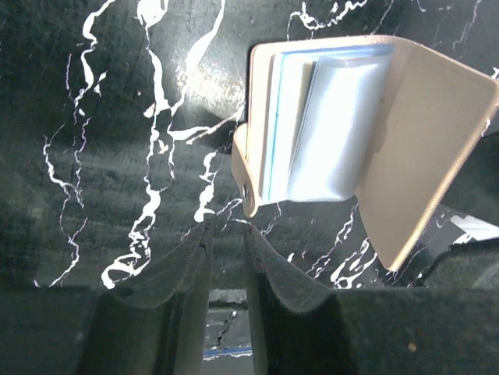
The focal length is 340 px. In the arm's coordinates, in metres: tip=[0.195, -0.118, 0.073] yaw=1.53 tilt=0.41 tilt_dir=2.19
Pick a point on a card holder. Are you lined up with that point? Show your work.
Card holder: pixel (436, 107)
Going straight down, the gripper lands at: (193, 162)
Gap right in the picture ~ 0.103 m
Gap up in the picture ~ 0.043 m
Picture right, in the arm's axes = (cos(yaw), sin(yaw)) = (cos(1.53), sin(1.53)) = (0.041, 0.999)
Picture up, in the arm's axes = (-sin(yaw), cos(yaw)) = (-0.999, 0.041)
Move = gap right * picture right + gap up * picture up = 0.103 * (0.041, 0.999) + 0.043 * (-0.999, 0.041) = (-0.039, 0.105) m
New position = tip + move = (0.195, -0.118) + (-0.039, 0.105) = (0.156, -0.013) m
Distance to move = sqrt((-0.039)**2 + 0.105**2) = 0.112 m
Lined up (within 0.02 m)? 0.112 >= 0.02, so no
